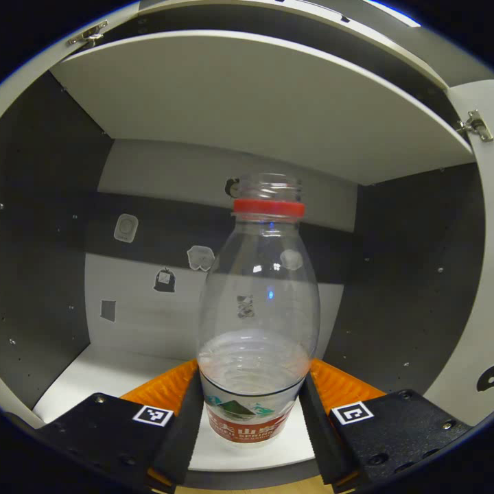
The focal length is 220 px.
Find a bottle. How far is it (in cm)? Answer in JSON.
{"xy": [261, 297], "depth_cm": 8.4}
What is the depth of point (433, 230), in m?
0.221
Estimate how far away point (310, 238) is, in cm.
38.3
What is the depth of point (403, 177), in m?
0.282
